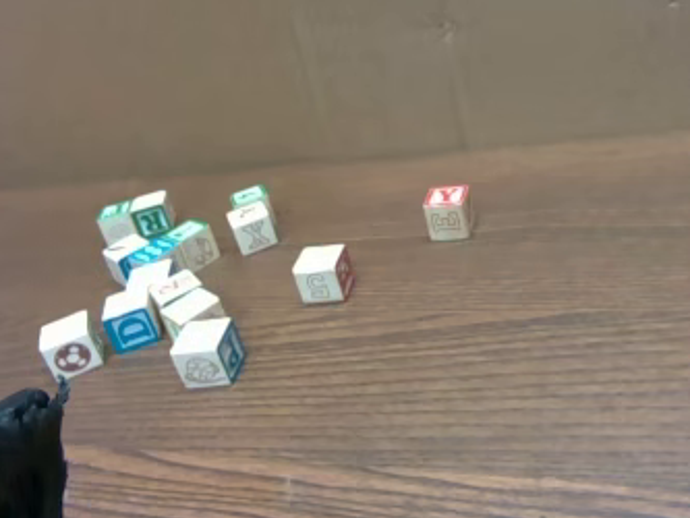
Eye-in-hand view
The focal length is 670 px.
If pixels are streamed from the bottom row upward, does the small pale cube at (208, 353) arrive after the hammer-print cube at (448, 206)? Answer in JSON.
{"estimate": "no"}
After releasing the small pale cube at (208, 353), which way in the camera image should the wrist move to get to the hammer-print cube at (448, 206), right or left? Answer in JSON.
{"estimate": "right"}
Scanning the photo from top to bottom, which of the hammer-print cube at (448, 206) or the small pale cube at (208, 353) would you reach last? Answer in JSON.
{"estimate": "the small pale cube"}
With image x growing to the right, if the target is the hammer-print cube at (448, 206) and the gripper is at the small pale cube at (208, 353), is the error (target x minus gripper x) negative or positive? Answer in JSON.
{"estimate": "positive"}
